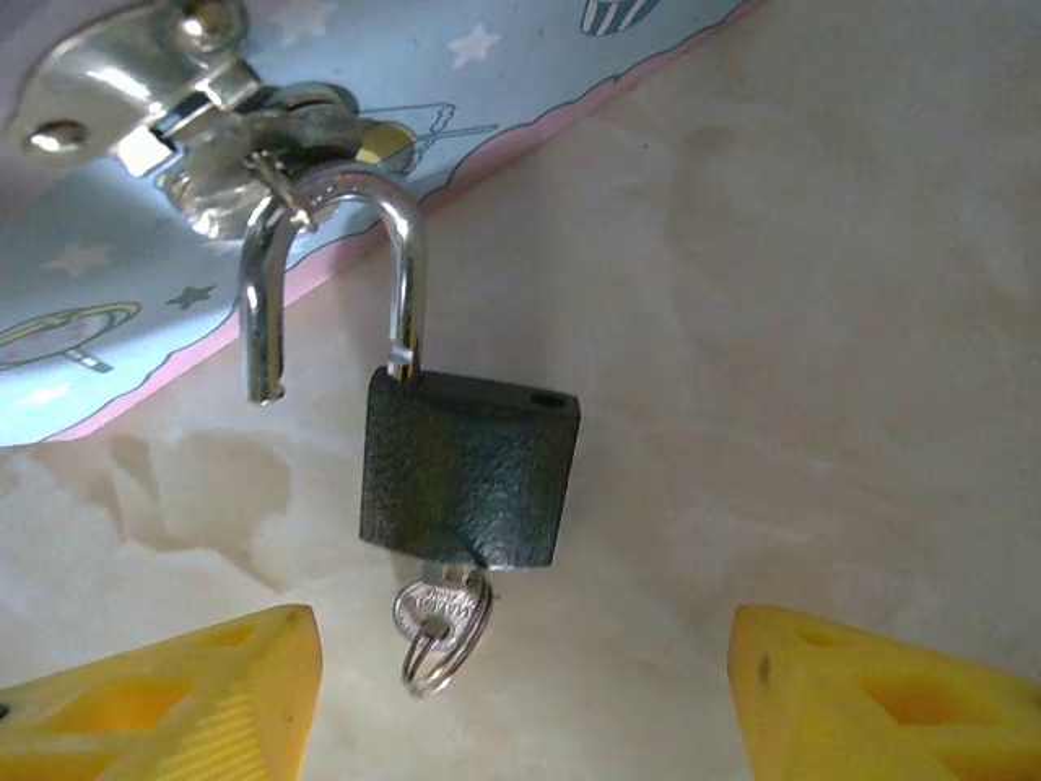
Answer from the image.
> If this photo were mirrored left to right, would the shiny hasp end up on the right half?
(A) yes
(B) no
A
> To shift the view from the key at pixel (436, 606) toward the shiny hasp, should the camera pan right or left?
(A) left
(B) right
A
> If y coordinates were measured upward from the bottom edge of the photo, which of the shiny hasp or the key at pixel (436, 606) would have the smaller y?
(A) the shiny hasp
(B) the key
B
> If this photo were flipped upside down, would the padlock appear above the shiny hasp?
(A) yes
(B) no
A
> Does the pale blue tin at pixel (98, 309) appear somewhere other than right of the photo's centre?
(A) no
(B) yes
B
